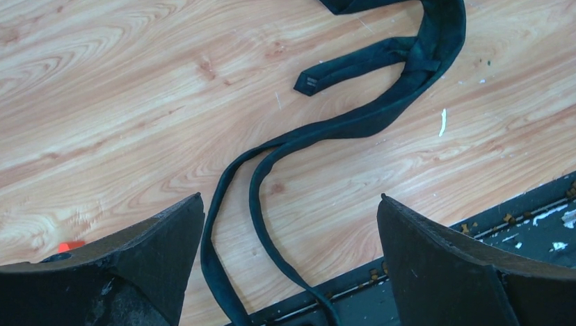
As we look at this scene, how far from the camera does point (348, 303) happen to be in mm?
325

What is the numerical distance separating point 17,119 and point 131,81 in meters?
0.15

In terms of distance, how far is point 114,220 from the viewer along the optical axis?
0.35 metres

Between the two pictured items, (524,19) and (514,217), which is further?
(524,19)

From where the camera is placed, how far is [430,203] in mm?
335

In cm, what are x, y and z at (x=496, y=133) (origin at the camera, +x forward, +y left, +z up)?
(34.4, -24.3, 3.5)

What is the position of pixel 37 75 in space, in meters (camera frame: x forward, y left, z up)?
(0.376, 0.311, 0.109)

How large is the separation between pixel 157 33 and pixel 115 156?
162mm

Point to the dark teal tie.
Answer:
(369,122)

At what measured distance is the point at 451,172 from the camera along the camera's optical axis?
33.9 centimetres

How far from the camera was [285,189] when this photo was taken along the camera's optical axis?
1.130ft

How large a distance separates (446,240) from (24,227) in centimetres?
44.2

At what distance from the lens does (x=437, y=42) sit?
1.150 feet

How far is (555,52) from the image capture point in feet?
1.16

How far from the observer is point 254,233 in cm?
33.9

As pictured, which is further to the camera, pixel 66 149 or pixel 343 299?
pixel 66 149

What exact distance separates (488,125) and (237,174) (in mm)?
299
